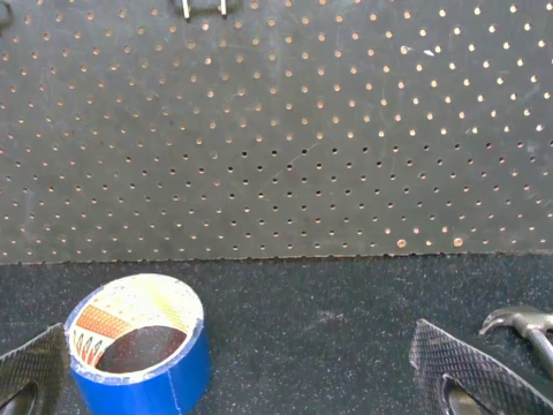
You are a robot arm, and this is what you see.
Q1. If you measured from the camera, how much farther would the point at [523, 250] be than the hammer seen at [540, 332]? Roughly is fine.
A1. 94 mm

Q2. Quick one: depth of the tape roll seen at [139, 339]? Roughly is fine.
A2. 283 mm

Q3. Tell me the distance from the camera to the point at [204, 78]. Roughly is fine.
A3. 304 mm

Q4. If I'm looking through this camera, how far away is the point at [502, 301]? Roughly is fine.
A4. 320 mm

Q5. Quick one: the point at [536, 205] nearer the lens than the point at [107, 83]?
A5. no

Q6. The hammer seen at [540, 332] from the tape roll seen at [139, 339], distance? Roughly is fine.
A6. 289 mm

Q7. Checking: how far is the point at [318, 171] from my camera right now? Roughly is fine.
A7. 335 mm

